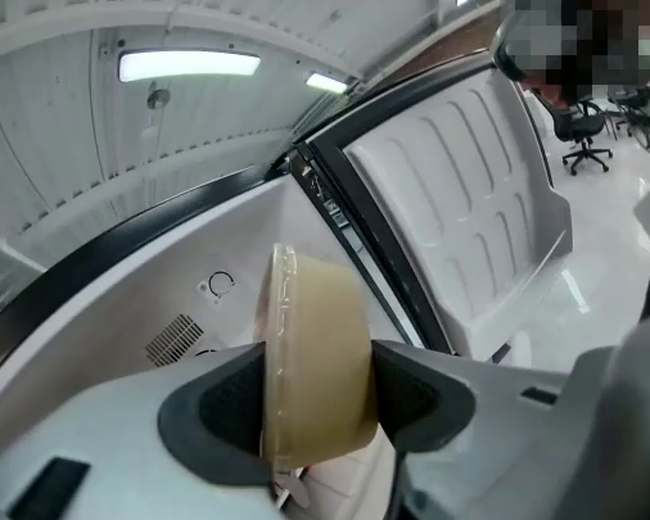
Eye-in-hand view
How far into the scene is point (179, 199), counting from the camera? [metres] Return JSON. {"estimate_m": 0.115}
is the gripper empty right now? no, it's holding something
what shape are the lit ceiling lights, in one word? rectangular
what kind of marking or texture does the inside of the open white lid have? it has rows of raised, slanted ridges molded into it.
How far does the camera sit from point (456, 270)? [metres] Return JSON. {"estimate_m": 0.262}
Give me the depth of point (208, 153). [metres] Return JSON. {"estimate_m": 2.524}
